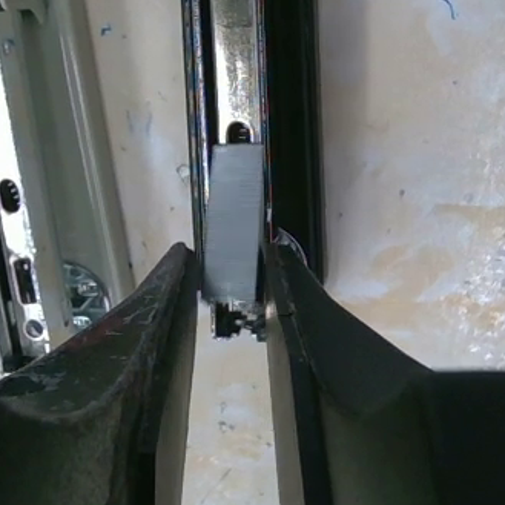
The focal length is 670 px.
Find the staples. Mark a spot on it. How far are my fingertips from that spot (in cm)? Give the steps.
Where the fingertips would meet: pixel (234, 256), depth ≈ 14.9 cm
Staples: pixel (232, 214), depth ≈ 15.6 cm
Ahead = object depth - fingertip depth = 15.6 - 14.9 = 0.7 cm
Right of the fingertips ≈ -0.1 cm
Down from the fingertips ≈ -0.9 cm
Straight-line distance = √(ahead² + right² + down²) = √(0.7² + (-0.1)² + (-0.9)²) = 1.1 cm
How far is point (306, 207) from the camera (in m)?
0.174
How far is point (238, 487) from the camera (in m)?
0.215
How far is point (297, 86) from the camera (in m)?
0.165
